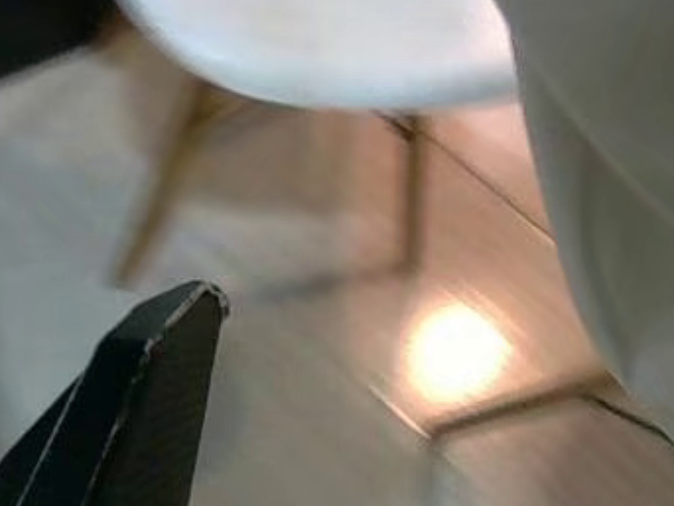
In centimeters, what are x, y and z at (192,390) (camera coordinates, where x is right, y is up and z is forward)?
(-1.7, -1.6, 9.6)

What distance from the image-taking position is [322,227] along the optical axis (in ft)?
2.922

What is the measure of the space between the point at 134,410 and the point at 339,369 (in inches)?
30.75

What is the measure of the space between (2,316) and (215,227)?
0.801 feet

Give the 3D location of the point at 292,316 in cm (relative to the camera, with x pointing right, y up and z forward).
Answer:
(-4.6, -6.7, 87.1)

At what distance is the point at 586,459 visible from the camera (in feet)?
2.692

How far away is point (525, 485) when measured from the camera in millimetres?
824

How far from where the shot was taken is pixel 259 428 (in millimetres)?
852

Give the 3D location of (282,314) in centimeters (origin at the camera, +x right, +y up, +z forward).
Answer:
(-5.6, -6.4, 87.3)

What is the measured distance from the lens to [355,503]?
834mm

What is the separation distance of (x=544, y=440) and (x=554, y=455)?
18mm

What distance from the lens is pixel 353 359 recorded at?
857 mm

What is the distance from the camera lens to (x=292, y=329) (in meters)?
0.868

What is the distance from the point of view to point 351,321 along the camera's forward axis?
34.02 inches

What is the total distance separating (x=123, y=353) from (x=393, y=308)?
2.582ft

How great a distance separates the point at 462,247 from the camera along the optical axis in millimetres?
869
